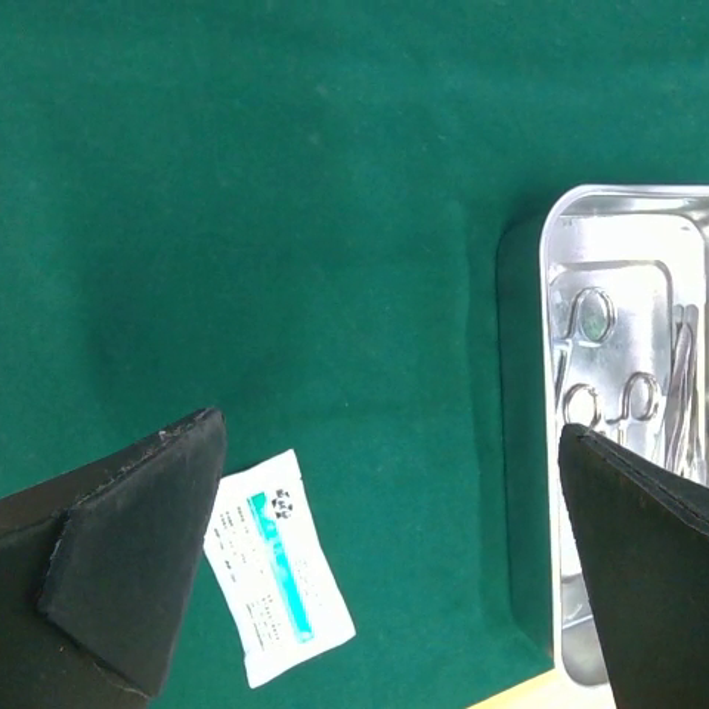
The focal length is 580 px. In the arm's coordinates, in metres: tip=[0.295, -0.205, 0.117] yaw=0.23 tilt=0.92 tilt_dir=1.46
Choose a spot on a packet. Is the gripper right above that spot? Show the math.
Packet: at (276, 584)
Where the gripper would land: (293, 396)
Gap right in the picture: about -0.006 m
Gap up in the picture: about -0.081 m
Picture right, in the arm's axes = (cos(yaw), sin(yaw)) = (cos(0.23), sin(0.23)) = (0.974, 0.228)
Picture up, in the arm's axes = (-sin(yaw), cos(yaw)) = (-0.228, 0.974)
Move = gap right * picture right + gap up * picture up = -0.006 * (0.974, 0.228) + (-0.081) * (-0.228, 0.974) = (0.013, -0.080) m
Target = tip + move = (0.295, -0.205) + (0.013, -0.080) = (0.308, -0.285) m
Distance to move = sqrt(0.013^2 + (-0.080)^2) = 0.081 m
Lined up (within 0.02 m)? 0.081 >= 0.02, so no
